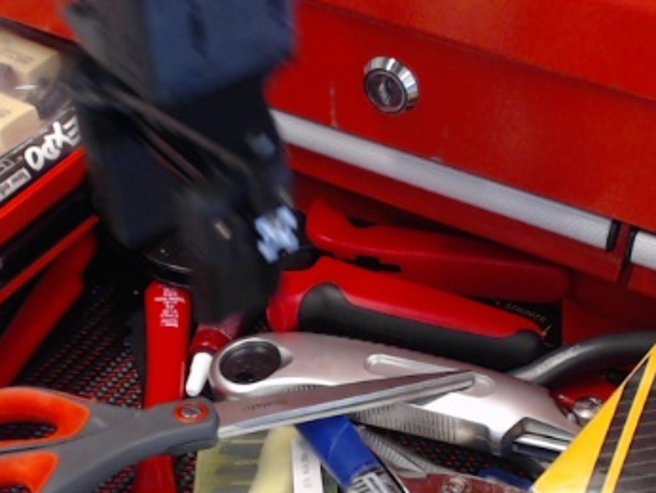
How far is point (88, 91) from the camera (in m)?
0.332
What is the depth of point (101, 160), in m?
0.345
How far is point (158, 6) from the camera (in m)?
0.277
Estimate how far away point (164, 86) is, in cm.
29.2
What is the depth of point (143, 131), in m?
0.327
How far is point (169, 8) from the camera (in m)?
0.280
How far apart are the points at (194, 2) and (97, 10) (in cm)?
3.0
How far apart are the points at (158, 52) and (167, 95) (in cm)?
1.3
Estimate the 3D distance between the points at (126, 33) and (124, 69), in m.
0.014
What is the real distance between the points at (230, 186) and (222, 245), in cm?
1.6
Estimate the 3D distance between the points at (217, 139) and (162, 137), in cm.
3.7
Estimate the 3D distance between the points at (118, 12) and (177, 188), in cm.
8.9
